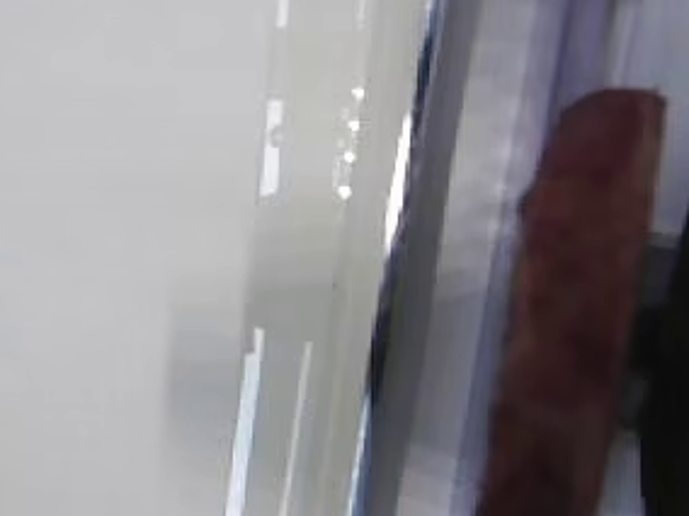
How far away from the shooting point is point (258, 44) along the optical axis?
0.204 m

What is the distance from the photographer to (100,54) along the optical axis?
0.205 m

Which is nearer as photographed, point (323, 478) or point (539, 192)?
point (539, 192)

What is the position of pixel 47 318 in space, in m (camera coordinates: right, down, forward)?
(-0.053, 0.011, 0.212)

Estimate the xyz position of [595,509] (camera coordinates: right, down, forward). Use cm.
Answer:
(2.6, 2.6, 12.2)

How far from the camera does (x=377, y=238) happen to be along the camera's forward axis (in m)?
0.208

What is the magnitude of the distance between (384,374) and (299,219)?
0.032 metres

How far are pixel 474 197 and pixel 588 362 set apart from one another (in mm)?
89

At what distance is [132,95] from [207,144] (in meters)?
0.015

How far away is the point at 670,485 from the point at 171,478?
0.293ft

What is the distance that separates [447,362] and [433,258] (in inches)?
0.75

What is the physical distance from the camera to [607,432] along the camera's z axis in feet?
0.397

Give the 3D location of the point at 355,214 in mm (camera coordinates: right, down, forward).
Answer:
(2, -8, 208)

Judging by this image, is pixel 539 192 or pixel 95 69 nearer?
pixel 539 192

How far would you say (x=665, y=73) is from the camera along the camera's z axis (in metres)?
0.204

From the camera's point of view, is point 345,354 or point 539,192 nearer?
point 539,192

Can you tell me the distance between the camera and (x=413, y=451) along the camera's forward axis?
214 millimetres

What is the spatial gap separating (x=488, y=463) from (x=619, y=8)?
0.105 m

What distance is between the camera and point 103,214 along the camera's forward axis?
0.686 feet

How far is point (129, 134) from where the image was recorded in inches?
8.15

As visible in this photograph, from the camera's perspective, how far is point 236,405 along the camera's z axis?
0.213m
